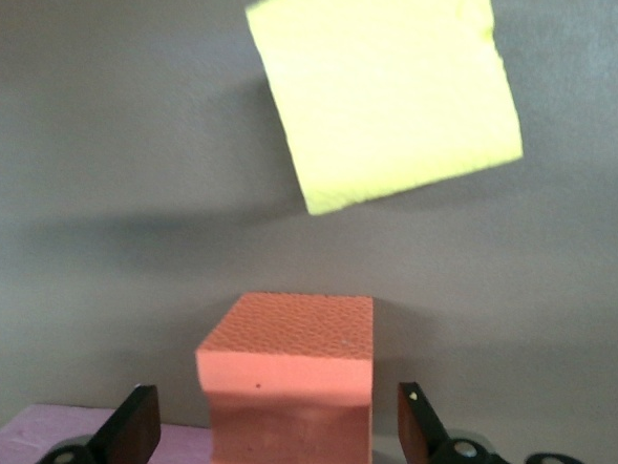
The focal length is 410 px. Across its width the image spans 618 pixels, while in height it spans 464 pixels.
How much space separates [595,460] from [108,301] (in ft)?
0.797

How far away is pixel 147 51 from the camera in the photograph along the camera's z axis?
0.582 ft

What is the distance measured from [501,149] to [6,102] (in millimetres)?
217

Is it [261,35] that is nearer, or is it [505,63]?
[261,35]

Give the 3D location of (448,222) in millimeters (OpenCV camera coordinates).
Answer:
(59, -4, 171)

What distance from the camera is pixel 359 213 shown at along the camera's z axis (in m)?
0.176

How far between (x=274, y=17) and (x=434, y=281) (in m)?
0.123

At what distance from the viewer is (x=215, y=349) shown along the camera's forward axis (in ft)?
0.439

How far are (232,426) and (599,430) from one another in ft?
0.532

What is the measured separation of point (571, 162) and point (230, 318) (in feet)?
0.485

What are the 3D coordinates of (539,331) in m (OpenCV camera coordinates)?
(0.100, 0.043, 0.174)

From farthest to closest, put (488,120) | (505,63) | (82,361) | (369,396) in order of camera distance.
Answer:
(82,361) > (505,63) > (369,396) > (488,120)

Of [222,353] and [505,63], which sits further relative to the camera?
[505,63]

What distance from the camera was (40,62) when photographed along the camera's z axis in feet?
0.610

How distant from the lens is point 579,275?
16.7 centimetres

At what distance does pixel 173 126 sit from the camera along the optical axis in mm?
182

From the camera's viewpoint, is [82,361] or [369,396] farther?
[82,361]

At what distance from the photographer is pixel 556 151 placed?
0.160 meters

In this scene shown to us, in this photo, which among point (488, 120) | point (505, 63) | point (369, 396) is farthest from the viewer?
point (505, 63)

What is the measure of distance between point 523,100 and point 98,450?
0.613ft

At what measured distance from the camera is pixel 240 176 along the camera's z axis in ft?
0.595

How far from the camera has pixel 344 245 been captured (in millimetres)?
180

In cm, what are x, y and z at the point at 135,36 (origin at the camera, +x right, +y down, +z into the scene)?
(-7.5, -8.5, 17.7)
